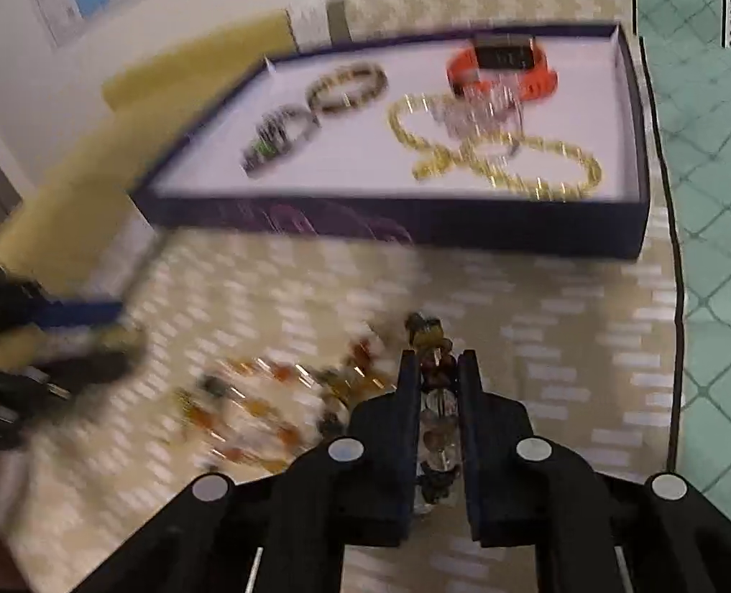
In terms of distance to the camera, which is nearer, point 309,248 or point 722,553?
point 722,553

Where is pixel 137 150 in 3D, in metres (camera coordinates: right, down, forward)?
(-0.242, -0.142, 0.398)

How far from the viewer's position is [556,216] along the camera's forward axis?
0.146 metres

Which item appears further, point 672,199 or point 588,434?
point 672,199

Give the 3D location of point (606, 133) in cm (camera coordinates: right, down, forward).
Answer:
(12.5, -8.5, 19.5)

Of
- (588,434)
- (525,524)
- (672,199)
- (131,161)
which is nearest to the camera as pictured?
(525,524)

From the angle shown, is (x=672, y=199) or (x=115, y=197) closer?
(x=672, y=199)

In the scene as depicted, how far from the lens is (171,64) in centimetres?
50.8

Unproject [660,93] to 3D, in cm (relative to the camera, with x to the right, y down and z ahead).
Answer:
(17.1, -11.8, 19.7)

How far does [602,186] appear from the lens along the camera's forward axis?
0.175 meters

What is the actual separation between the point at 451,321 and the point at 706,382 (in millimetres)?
96

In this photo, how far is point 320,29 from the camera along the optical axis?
0.398 m

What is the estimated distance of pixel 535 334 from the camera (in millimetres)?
148

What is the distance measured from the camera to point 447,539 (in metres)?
0.117

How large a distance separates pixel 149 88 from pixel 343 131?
46.0 cm

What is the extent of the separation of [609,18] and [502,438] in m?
0.367

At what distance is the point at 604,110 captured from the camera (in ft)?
0.680

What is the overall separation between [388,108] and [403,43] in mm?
72

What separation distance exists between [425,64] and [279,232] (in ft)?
0.565

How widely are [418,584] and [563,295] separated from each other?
0.113 meters

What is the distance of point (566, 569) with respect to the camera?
1.84 inches

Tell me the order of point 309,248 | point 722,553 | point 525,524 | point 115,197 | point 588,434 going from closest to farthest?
point 722,553 < point 525,524 < point 588,434 < point 309,248 < point 115,197

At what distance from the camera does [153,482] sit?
16.3 centimetres
